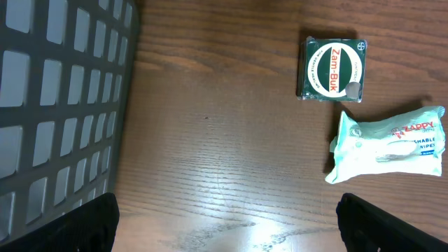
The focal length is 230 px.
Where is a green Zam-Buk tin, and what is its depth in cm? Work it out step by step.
Position in the image: (332, 60)
Endpoints: (330, 100), (333, 39)
Size in the image = sqrt((333 - 330)^2 + (100 - 39)^2) = 61 px
Physical size: about 6.2 cm
Distance = focal length * physical size / size in the image = 230 * 6.2 / 61 = 23.4 cm
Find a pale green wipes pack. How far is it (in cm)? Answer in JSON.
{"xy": [397, 143], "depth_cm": 22.5}
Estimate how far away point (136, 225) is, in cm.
29.0
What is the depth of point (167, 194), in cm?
28.3
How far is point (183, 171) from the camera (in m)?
0.279
